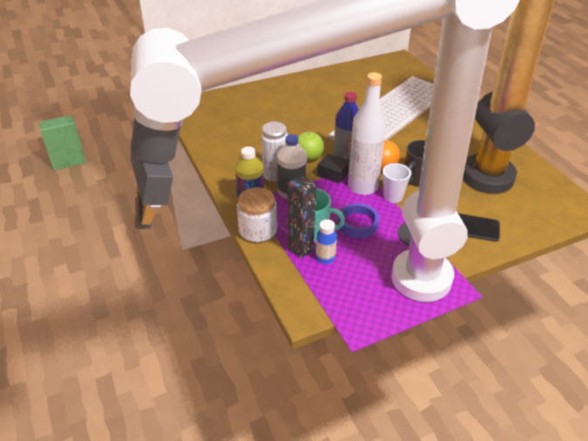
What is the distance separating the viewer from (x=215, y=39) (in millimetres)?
819

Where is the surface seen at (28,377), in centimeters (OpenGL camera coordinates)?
(-79.4, -47.0, -179.5)

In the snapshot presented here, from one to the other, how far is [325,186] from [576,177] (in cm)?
156.1

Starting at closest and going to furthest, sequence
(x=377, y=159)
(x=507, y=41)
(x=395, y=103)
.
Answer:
(x=507, y=41)
(x=377, y=159)
(x=395, y=103)

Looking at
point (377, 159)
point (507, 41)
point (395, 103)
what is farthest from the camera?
point (395, 103)

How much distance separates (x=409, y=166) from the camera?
1.425 metres

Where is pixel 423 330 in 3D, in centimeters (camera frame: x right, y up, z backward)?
(42.4, -35.8, -192.8)

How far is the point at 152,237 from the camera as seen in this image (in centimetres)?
224.6

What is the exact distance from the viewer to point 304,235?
1.252 meters

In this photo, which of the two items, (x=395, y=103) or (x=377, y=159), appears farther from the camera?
(x=395, y=103)

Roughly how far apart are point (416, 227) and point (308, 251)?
0.921 ft

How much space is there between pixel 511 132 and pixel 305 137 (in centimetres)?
49.7

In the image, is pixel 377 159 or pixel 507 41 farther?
pixel 377 159

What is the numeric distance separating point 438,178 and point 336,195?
1.492 ft

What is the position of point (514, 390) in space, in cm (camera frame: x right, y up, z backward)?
(65.9, -50.9, -176.3)

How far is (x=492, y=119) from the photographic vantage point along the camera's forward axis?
1355 millimetres

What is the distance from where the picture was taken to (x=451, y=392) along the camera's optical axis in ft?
5.768

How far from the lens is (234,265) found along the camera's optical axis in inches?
84.26

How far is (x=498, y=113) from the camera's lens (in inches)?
53.02

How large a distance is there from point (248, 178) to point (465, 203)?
0.532m

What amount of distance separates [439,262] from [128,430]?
3.390ft

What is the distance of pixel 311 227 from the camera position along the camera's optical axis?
1254mm
